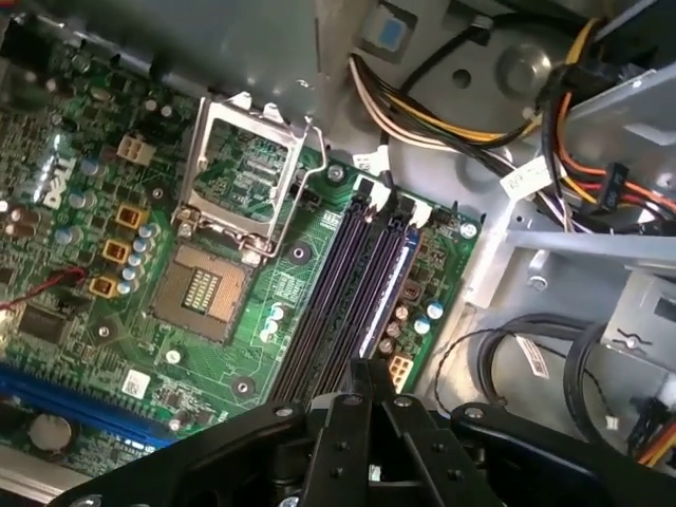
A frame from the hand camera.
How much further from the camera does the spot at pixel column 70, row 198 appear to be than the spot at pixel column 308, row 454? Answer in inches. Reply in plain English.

The depth of the spot at pixel column 70, row 198 exceeds that of the spot at pixel column 308, row 454 by 3.4 inches.

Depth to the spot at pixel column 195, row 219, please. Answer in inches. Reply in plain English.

The z-distance from the camera to the spot at pixel column 195, row 219 is 7.9 inches.

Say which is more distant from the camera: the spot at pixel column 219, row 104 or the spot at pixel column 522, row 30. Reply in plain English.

Depth comparison of the spot at pixel column 219, row 104 and the spot at pixel column 522, row 30: the farther is the spot at pixel column 522, row 30.

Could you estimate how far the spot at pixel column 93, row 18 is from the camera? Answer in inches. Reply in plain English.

Along the camera's viewing axis, the spot at pixel column 93, row 18 is 6.6 inches out.

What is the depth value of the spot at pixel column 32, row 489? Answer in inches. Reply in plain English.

The distance from the camera to the spot at pixel column 32, row 489 comes out to 7.8 inches.

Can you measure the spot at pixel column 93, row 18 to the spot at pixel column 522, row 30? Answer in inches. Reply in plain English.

A straight line from the spot at pixel column 93, row 18 to the spot at pixel column 522, row 30 would be 7.8 inches long.

